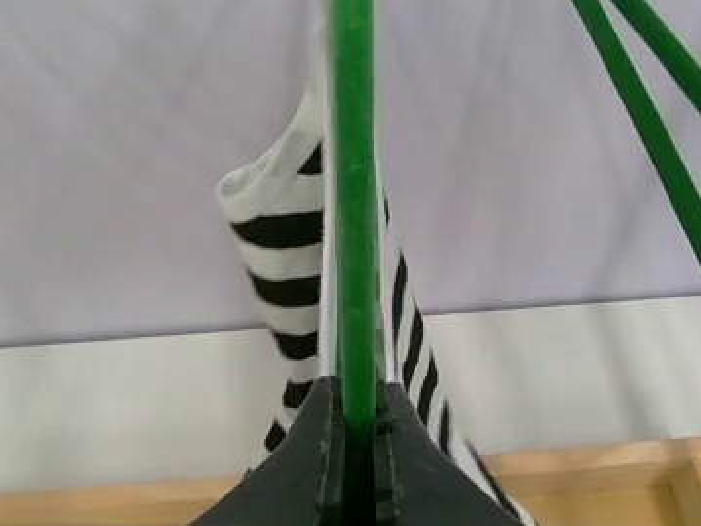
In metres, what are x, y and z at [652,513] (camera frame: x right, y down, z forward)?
(0.226, 0.187, 0.555)

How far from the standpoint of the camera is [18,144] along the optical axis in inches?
19.27

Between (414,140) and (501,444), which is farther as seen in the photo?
(501,444)

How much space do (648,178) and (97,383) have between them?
1.517ft

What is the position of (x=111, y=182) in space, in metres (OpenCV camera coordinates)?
(-0.159, -0.053, 0.521)

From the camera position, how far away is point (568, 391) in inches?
24.68

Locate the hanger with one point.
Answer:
[351,121]

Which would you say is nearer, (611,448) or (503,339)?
(611,448)

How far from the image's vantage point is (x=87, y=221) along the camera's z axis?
54.7 cm

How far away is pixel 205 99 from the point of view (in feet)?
1.560

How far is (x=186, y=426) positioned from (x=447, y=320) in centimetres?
23.9

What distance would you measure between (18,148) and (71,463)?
0.243 meters

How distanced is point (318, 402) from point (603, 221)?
512 millimetres

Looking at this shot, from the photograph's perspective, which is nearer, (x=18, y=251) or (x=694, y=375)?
(x=18, y=251)

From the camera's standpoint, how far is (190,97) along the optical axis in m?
0.473

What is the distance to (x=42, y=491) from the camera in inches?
20.50

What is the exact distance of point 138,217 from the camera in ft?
1.798

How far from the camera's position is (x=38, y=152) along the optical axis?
19.54 inches
